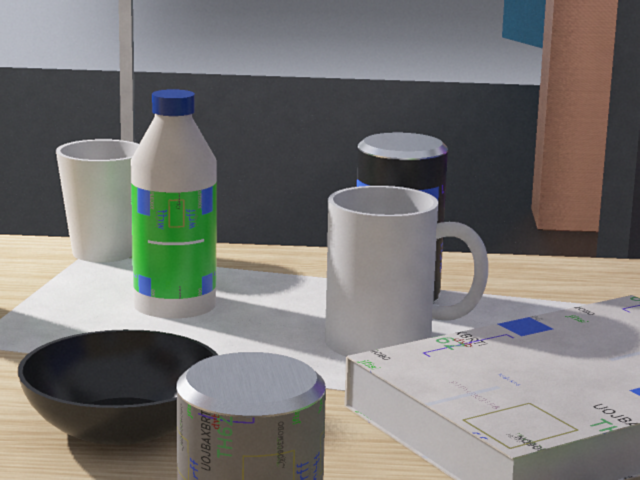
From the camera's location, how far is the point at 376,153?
41.11 inches

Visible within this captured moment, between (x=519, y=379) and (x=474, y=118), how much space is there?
411.0cm

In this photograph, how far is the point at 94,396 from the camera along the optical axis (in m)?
0.902

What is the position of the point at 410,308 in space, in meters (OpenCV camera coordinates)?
(0.061, 0.046, 0.976)

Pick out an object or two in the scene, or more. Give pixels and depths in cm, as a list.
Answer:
- book (514, 396): 84.5 cm
- bowl (110, 381): 91.2 cm

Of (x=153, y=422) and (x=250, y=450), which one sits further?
(x=153, y=422)

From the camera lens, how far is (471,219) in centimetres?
378.2

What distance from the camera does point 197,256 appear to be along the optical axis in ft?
3.422

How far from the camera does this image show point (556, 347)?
3.021 feet

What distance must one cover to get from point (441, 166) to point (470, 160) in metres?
3.348

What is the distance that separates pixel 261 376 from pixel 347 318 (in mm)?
340

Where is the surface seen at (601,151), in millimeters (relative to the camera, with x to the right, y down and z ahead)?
(704, -221, 3631)

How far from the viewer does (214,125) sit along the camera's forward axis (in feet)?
15.549

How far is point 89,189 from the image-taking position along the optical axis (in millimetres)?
1142

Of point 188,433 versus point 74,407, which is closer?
point 188,433

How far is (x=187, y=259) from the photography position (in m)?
1.039

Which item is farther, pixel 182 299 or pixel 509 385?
pixel 182 299

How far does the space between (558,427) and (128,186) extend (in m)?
0.471
